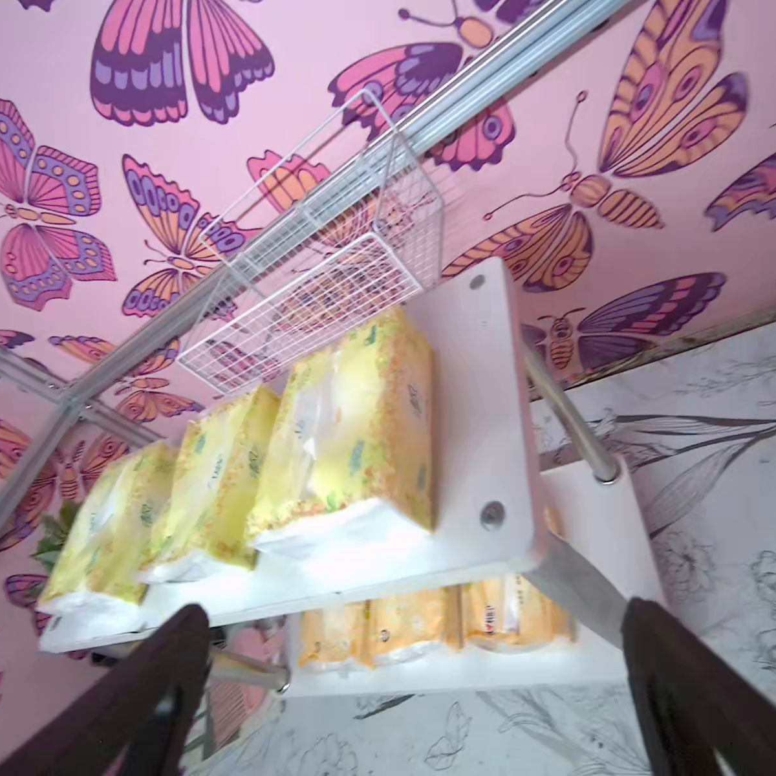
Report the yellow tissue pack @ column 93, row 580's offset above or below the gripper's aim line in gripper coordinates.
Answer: 178mm down.
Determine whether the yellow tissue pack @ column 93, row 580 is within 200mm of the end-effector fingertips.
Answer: No.
